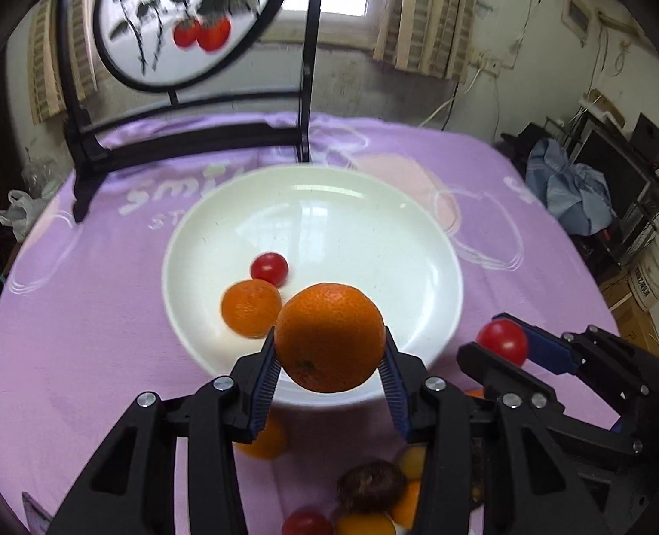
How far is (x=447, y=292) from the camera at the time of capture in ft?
0.692

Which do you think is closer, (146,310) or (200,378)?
(200,378)

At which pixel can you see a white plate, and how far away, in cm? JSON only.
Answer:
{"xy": [375, 227], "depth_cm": 27.5}

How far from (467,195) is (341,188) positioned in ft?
0.621

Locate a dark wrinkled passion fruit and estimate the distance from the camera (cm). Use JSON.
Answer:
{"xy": [371, 487], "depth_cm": 11.0}

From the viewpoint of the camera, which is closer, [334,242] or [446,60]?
[334,242]

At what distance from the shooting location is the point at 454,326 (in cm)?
17.9

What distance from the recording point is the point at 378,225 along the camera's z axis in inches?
10.89

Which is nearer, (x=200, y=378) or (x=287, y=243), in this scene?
(x=200, y=378)

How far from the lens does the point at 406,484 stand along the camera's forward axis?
0.114 m

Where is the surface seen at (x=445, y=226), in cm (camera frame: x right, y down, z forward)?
(13.6, -4.8, 28.8)

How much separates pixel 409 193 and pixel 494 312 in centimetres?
17.8

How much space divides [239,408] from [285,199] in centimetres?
24.1

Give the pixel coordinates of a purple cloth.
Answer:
[96,364]

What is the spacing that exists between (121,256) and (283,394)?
0.225 metres

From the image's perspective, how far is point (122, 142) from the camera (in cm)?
33.9

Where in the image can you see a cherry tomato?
(307,527)

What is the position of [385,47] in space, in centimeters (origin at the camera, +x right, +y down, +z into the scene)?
(17.3, -68.0, 59.4)

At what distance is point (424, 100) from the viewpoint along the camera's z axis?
0.844 metres

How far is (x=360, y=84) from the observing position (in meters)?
0.790

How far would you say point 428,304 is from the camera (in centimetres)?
21.6
